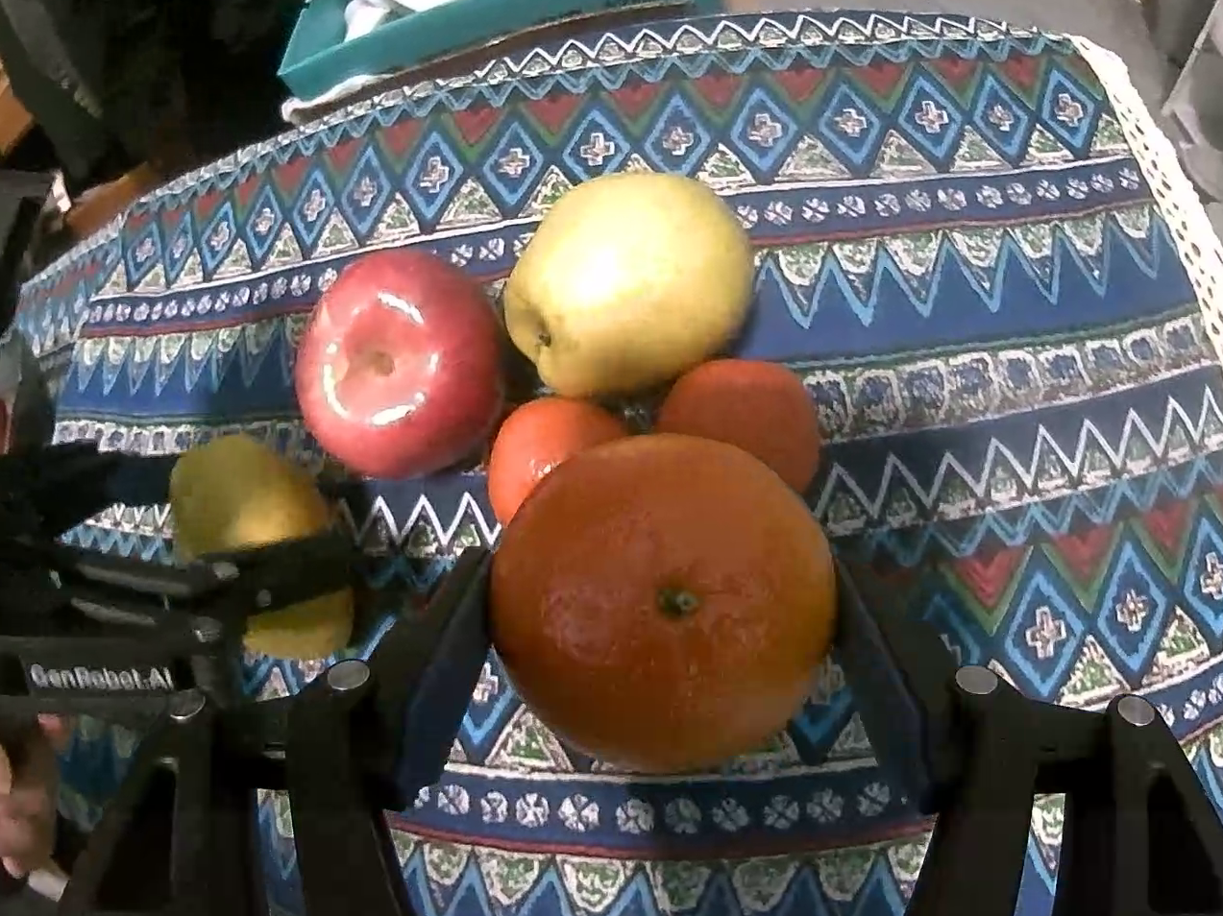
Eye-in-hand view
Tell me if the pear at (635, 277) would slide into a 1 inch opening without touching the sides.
no

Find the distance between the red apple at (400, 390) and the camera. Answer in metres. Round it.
0.16

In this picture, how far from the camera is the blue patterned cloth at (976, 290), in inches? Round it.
7

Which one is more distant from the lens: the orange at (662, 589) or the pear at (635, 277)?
pear

